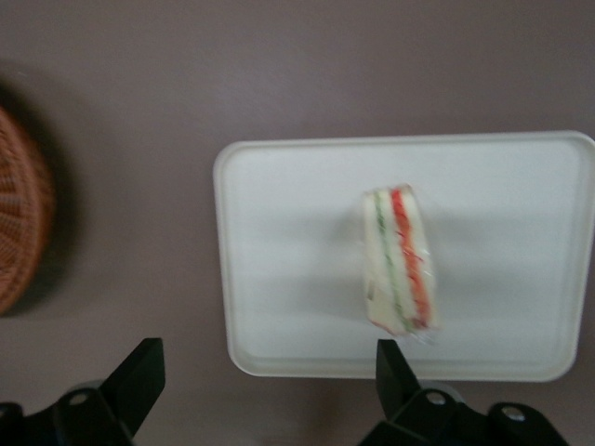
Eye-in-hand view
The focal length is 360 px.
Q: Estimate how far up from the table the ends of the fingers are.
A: 23.2 cm
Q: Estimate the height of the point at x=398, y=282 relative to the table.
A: 7.5 cm
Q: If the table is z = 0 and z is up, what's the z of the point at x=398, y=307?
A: 8.9 cm
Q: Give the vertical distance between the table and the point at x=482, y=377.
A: 0.0 cm
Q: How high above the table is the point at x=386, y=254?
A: 5.5 cm
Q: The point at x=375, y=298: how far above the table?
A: 6.7 cm
